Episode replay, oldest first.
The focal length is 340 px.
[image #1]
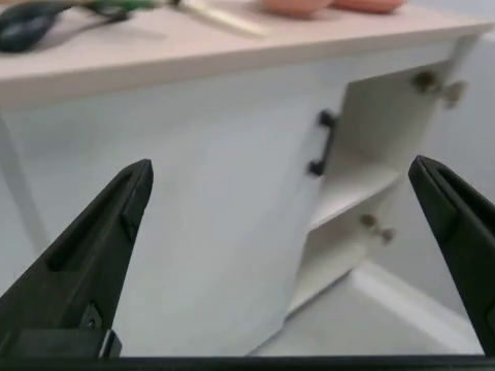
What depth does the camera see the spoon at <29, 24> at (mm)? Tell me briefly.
Its depth is about 256 millimetres.

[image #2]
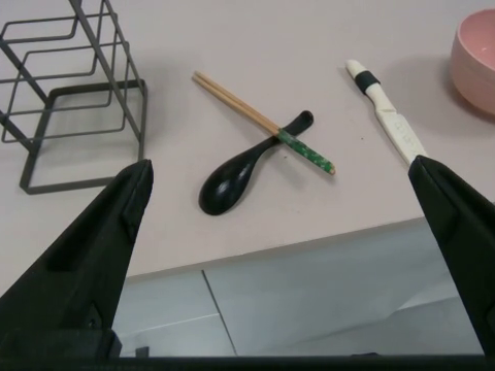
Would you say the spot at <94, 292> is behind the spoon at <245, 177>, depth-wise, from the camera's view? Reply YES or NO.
NO

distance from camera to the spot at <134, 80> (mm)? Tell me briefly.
I'd estimate 424 millimetres.

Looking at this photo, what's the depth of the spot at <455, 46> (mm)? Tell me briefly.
357 millimetres, roughly.

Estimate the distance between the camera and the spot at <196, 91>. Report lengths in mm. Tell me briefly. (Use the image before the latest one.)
Its depth is about 317 millimetres.

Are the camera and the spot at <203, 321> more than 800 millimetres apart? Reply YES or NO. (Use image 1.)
NO

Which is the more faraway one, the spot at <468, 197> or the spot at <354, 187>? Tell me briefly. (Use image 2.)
It would be the spot at <354, 187>.

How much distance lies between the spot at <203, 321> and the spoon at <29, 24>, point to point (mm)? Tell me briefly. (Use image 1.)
My estimate is 456 millimetres.

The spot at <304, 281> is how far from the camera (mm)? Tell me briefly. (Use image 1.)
It's about 875 millimetres away.

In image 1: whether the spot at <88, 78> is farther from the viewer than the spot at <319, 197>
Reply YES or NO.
NO

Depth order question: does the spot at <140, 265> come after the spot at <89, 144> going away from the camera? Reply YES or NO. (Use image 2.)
NO

